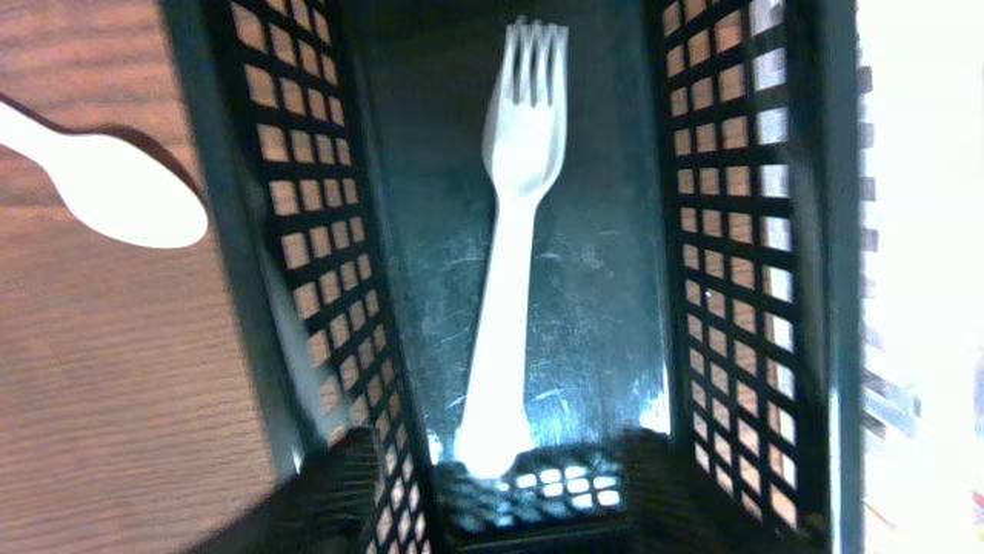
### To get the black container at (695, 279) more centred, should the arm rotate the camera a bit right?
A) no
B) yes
B)

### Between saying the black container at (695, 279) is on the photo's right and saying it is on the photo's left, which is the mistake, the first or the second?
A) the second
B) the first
A)

